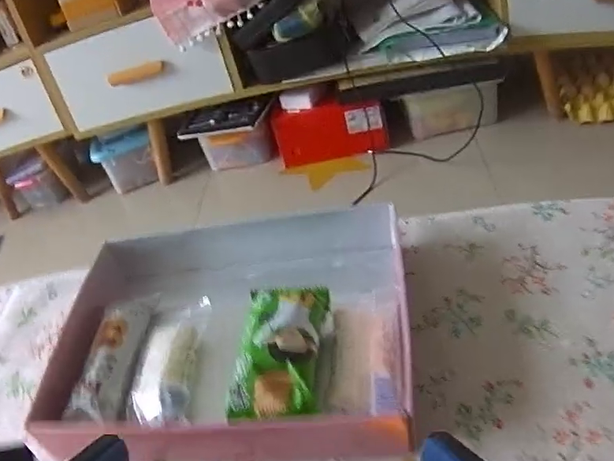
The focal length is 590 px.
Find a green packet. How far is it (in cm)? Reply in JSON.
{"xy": [285, 324], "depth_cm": 36.5}
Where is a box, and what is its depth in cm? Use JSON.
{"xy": [343, 250], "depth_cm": 46.2}
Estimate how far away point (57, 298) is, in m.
0.518
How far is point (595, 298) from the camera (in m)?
0.369
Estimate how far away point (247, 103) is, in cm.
114.4
